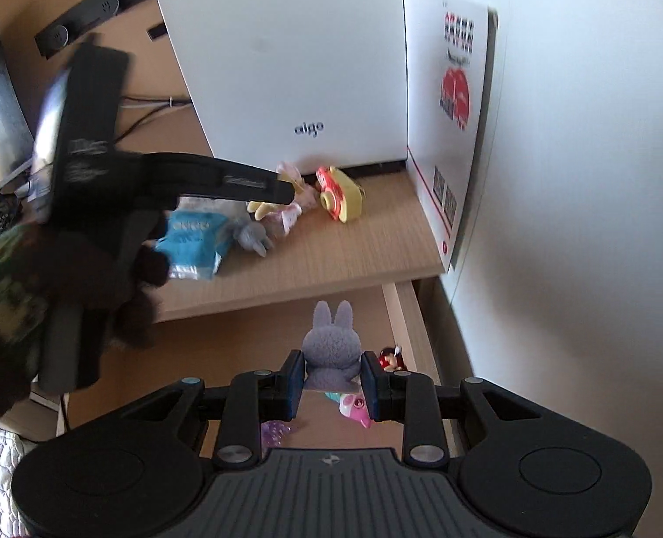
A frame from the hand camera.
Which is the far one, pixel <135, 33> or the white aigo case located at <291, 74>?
Pixel <135, 33>.
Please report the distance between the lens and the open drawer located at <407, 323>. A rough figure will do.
Roughly 275mm.
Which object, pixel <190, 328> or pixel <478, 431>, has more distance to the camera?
Pixel <190, 328>.
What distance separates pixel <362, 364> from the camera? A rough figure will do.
Roughly 124mm.
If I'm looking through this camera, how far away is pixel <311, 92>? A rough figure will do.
Roughly 287mm.
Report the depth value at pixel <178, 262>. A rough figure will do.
Roughly 281mm.
